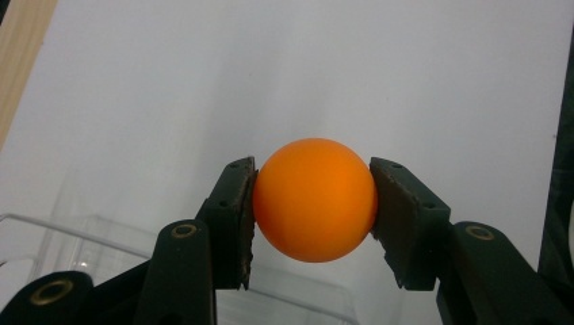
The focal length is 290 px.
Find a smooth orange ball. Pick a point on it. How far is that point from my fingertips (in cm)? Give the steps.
Where the fingertips would meet: at (313, 179), depth ≈ 11.2 cm
Smooth orange ball: at (316, 190), depth ≈ 8.1 cm
Forward = object depth - fingertip depth = 8.1 - 11.2 = -3.1 cm
Right of the fingertips ≈ -0.2 cm
Down from the fingertips ≈ 0.1 cm
Straight-line distance = sqrt(forward^2 + right^2 + down^2) = sqrt((-3.1)^2 + (-0.2)^2 + 0.1^2) = 3.1 cm
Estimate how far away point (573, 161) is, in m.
0.218
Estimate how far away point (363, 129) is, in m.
0.249
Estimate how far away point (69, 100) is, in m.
0.298
